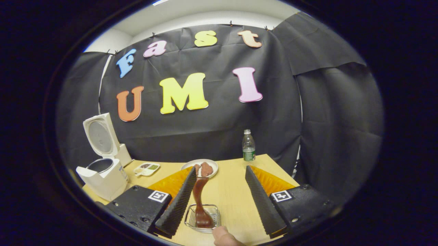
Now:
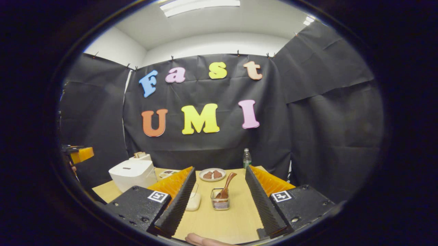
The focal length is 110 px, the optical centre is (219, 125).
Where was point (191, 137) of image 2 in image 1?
[173, 117]
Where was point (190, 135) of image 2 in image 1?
[171, 114]
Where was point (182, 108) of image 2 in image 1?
[161, 82]
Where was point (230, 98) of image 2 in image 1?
[222, 65]
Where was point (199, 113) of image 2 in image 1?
[181, 86]
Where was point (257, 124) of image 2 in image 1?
[259, 97]
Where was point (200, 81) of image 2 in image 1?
[184, 50]
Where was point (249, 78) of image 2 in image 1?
[245, 45]
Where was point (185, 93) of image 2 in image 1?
[165, 65]
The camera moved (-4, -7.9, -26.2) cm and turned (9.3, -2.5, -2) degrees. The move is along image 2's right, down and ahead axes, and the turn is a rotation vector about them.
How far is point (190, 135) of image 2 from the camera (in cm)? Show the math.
In image 1: (171, 114)
Lens distortion: too large to triangulate
Depth by eye ≈ 101.4 cm
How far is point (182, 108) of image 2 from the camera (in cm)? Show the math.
In image 1: (161, 82)
Lens distortion: too large to triangulate
Depth by eye ≈ 101.9 cm
